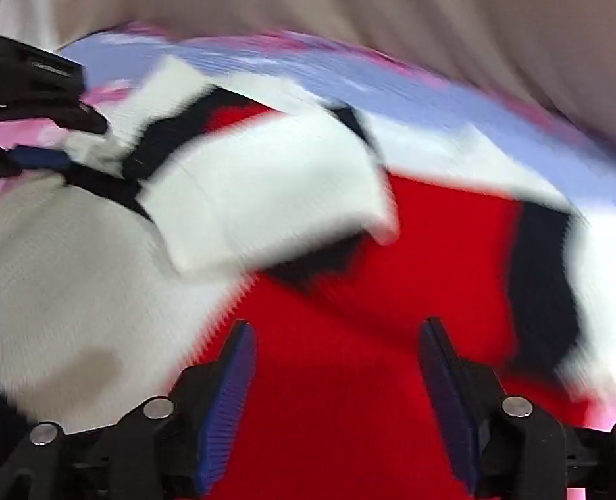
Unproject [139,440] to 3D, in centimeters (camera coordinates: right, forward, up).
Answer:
(-3.3, 6.9, -3.7)

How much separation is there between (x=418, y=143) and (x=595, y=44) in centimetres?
23.2

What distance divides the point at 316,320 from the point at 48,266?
0.595 feet

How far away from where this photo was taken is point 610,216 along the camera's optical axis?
11.33 inches

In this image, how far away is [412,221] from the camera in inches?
10.59

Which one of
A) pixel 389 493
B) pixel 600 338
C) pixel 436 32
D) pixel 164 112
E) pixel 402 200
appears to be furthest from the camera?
pixel 436 32

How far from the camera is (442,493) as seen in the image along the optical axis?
0.533 feet

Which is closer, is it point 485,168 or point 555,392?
point 555,392

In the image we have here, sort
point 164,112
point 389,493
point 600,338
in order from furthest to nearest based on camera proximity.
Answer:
point 164,112, point 600,338, point 389,493

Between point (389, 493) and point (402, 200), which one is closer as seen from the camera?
point (389, 493)

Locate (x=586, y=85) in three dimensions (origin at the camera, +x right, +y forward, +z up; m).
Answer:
(0.313, 0.357, 0.182)

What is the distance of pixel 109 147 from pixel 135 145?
0.95 inches

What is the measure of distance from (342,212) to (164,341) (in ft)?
0.445

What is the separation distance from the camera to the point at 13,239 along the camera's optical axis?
9.85 inches

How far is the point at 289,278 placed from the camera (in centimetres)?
23.9

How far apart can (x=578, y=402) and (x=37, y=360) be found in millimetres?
310

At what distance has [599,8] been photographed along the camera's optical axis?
0.268 metres

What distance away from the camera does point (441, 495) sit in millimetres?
161

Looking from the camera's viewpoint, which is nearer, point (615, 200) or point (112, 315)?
point (112, 315)

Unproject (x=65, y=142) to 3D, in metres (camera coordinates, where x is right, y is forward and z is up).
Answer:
(-0.215, 0.305, 0.090)

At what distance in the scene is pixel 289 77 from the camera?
435mm

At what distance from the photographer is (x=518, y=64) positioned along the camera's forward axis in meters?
0.411

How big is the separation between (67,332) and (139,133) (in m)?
0.181
